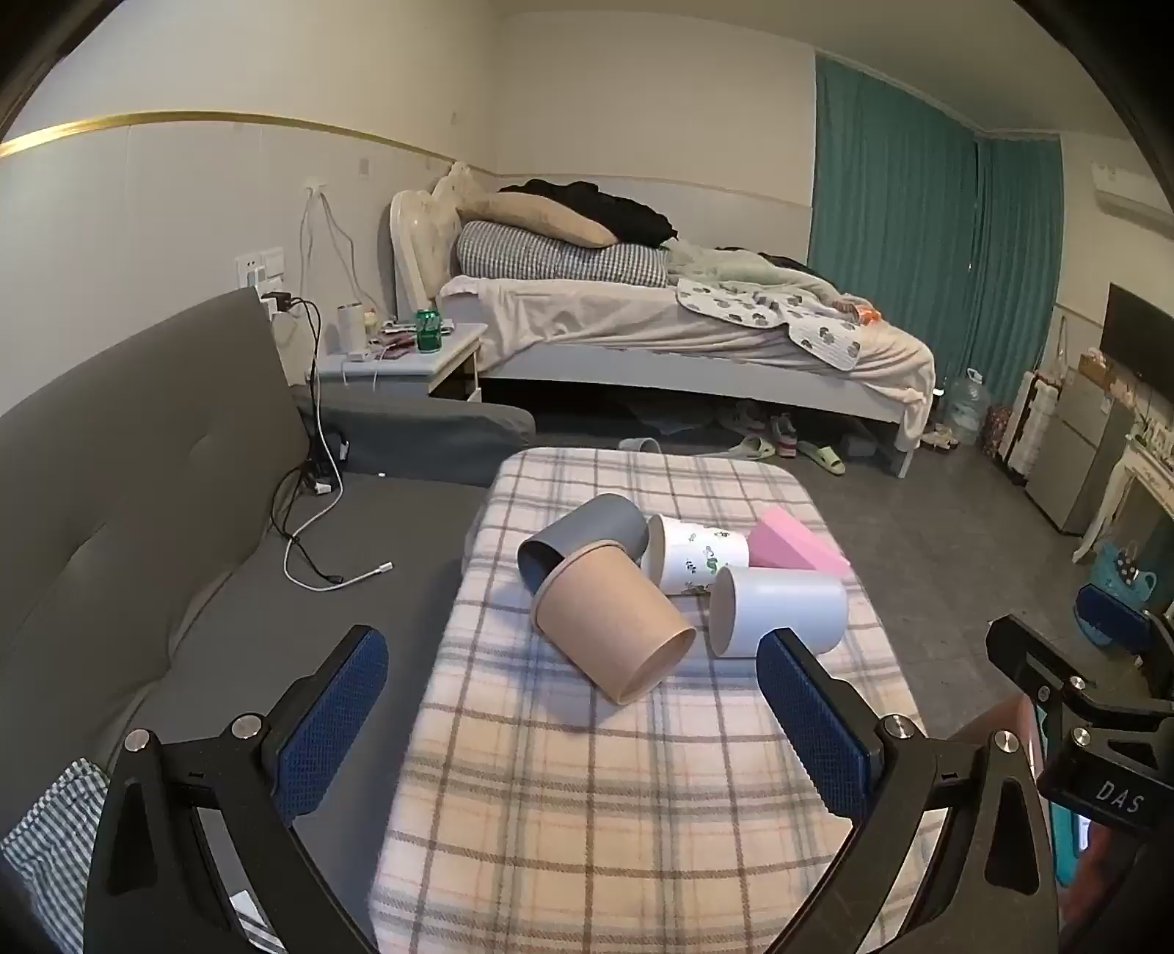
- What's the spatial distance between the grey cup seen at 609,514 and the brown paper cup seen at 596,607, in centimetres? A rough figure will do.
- Straight line: 11 cm.
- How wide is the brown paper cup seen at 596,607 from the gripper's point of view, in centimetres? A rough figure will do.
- I'd put it at 7 cm.
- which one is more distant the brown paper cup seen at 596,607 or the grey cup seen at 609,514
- The grey cup, I'd say.
